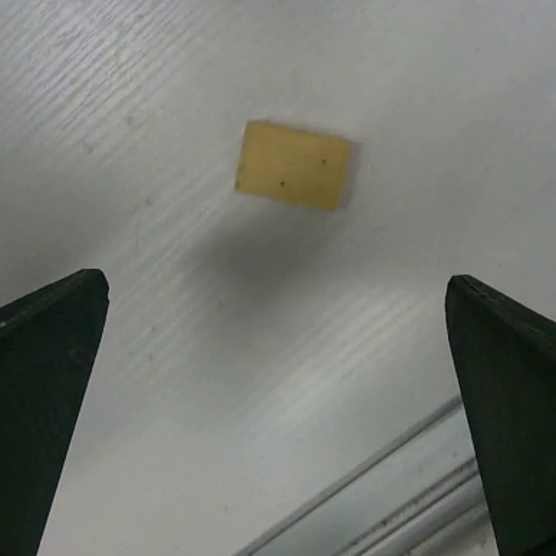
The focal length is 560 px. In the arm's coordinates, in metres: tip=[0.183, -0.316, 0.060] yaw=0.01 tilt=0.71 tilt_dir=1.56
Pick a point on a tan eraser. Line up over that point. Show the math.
Tan eraser: pixel (293, 167)
Going straight down, the gripper lands at: (275, 251)
Error right in the image: about 0.005 m
Error up in the image: about 0.028 m
Image right, in the arm's axes = (cos(yaw), sin(yaw)) = (cos(0.01), sin(0.01)) = (1.000, 0.010)
Image up, in the arm's axes = (-sin(yaw), cos(yaw)) = (-0.010, 1.000)
Move = error right * image right + error up * image up = 0.005 * (1.000, 0.010) + 0.028 * (-0.010, 1.000) = (0.005, 0.028) m
Target = tip + move = (0.183, -0.316) + (0.005, 0.028) = (0.188, -0.288) m
Length of the move = sqrt(0.005^2 + 0.028^2) = 0.028 m
Lined up to begin with (within 0.02 m)? 0.028 >= 0.02, so no
